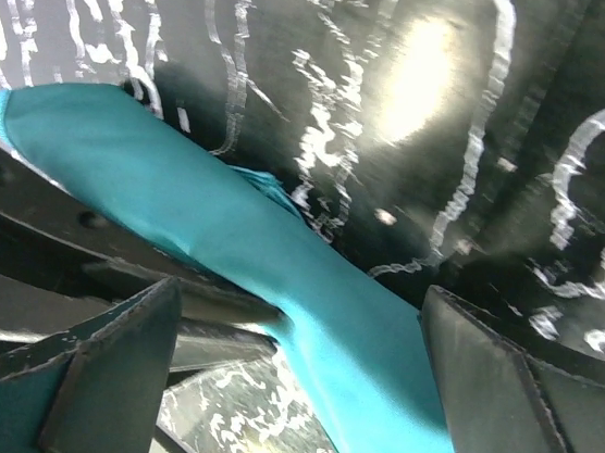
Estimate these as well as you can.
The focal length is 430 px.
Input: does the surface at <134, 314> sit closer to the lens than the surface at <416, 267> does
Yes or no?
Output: Yes.
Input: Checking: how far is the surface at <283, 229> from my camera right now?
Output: Approx. 0.151 meters.
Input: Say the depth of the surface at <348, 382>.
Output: Approx. 0.130 meters.
